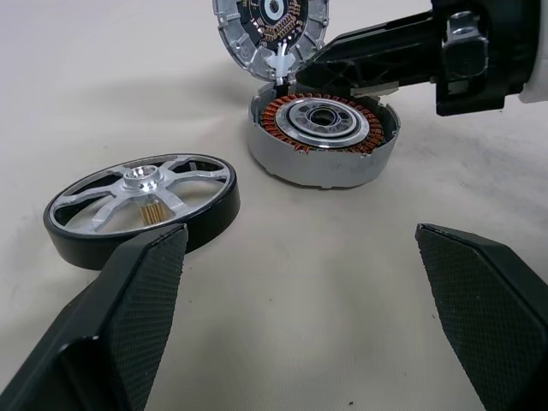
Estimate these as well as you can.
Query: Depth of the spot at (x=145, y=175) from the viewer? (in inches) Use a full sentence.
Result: The z-distance from the camera to the spot at (x=145, y=175) is 6 in.
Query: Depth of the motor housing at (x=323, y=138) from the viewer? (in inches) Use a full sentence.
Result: The z-distance from the camera to the motor housing at (x=323, y=138) is 8 in.
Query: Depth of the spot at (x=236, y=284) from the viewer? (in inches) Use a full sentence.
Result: The z-distance from the camera to the spot at (x=236, y=284) is 6 in.
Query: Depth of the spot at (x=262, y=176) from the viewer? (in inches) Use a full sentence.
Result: The z-distance from the camera to the spot at (x=262, y=176) is 8 in.
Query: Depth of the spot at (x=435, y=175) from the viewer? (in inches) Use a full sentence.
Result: The z-distance from the camera to the spot at (x=435, y=175) is 8 in.
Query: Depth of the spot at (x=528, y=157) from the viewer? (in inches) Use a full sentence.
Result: The z-distance from the camera to the spot at (x=528, y=157) is 9 in.
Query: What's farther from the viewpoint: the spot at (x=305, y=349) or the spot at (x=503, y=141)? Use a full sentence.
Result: Between the spot at (x=305, y=349) and the spot at (x=503, y=141), the more distant from the lens is the spot at (x=503, y=141).
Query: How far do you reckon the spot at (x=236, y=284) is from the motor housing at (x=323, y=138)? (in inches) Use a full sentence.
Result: The distance from the spot at (x=236, y=284) to the motor housing at (x=323, y=138) is 4 in.
